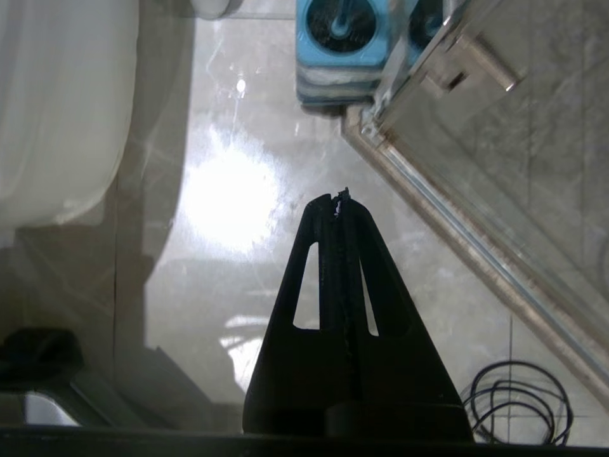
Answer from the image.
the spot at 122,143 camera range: 62.0 cm
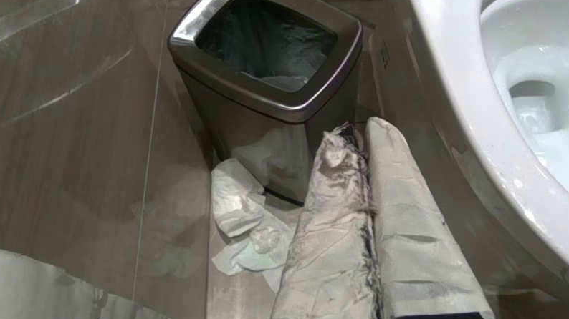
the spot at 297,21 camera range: 68.2 cm
